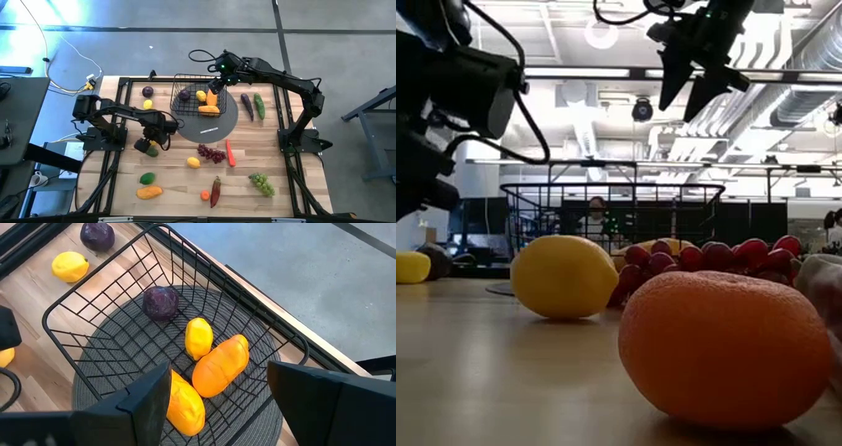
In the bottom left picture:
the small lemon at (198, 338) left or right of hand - Left
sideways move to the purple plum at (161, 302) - Left by 3.2 in
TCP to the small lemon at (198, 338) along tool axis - 8.0 in
